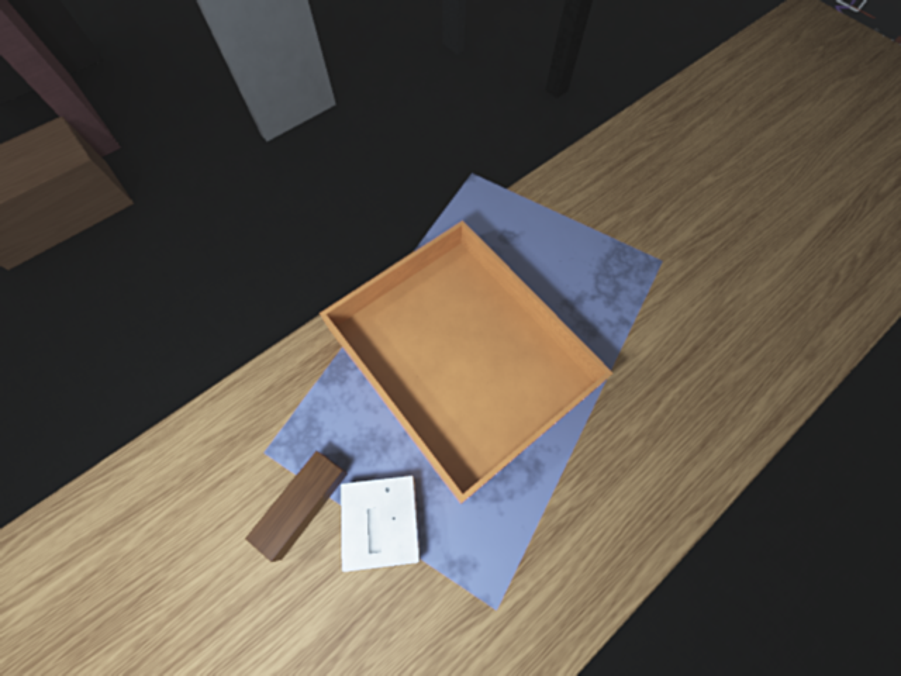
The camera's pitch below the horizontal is 67 deg.
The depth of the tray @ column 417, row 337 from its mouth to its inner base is 4 centimetres.
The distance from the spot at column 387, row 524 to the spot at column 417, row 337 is 24 centimetres.
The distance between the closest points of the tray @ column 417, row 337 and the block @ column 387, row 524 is 3 centimetres.
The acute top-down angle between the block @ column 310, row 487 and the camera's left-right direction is 55 deg.
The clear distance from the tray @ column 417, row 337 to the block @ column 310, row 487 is 9 centimetres.
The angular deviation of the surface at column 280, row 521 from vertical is 90 deg.
